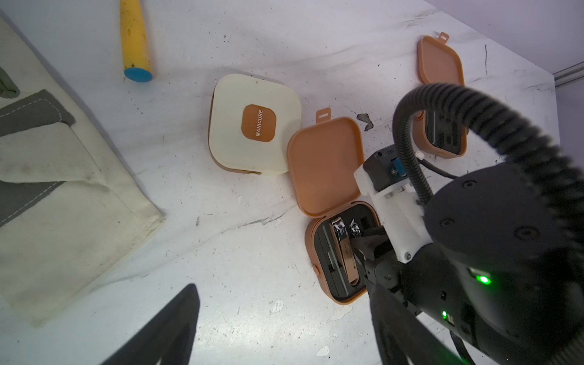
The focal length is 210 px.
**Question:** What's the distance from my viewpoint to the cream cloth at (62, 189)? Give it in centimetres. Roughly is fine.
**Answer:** ~20 cm

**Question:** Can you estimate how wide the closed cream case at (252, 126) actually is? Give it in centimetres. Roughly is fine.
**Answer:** ~10 cm

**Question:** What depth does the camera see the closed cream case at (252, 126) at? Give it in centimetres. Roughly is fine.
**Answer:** ~24 cm

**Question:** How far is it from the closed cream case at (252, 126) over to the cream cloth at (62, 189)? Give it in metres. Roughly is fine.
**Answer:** ~0.19 m

